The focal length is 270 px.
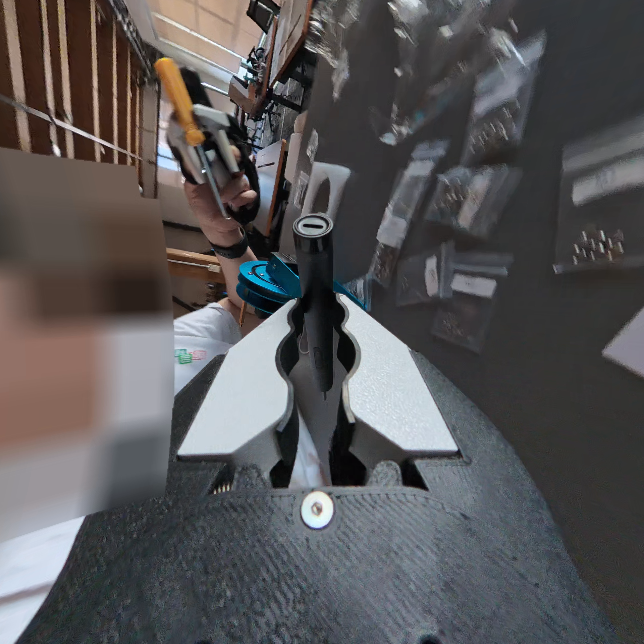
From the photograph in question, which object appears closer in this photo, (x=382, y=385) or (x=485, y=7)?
(x=382, y=385)

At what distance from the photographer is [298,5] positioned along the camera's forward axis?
6.713 feet

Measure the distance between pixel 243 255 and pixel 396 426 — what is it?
47.2 centimetres

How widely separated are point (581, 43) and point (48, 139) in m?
5.447

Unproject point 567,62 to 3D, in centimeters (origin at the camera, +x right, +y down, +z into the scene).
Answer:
(12.9, -13.6, 14.2)

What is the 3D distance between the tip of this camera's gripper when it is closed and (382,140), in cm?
23.5

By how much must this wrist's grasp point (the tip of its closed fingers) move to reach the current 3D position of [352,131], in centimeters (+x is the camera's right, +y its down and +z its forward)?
(4.1, -23.5, 19.9)

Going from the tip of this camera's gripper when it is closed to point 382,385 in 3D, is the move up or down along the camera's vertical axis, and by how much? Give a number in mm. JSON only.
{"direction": "down", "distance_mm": 32}

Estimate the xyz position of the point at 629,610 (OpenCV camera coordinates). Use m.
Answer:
(0.119, 0.112, 0.105)

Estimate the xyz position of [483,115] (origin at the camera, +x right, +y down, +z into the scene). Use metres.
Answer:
(0.108, -0.138, 0.181)

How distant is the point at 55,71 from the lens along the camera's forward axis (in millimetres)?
3586

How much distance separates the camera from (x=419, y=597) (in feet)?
0.133

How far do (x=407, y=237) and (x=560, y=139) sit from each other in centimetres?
11.2

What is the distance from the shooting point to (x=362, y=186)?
1.038 feet

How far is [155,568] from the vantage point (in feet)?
0.142

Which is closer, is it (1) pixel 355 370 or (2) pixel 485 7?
(1) pixel 355 370

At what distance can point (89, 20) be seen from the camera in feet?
13.847

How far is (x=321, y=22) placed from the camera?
0.384m

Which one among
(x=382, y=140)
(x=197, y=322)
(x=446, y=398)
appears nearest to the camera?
(x=446, y=398)

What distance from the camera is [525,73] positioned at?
15.9cm

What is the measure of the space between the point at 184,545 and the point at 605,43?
0.246 metres

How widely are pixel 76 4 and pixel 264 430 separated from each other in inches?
288.02

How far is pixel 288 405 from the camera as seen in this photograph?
7.5 cm

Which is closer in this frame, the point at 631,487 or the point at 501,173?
the point at 631,487

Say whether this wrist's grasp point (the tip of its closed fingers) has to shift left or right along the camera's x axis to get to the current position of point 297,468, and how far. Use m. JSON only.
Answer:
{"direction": "left", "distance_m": 0.030}

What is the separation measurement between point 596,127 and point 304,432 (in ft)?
1.292

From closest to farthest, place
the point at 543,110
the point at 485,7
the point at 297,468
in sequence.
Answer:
the point at 543,110 < the point at 485,7 < the point at 297,468
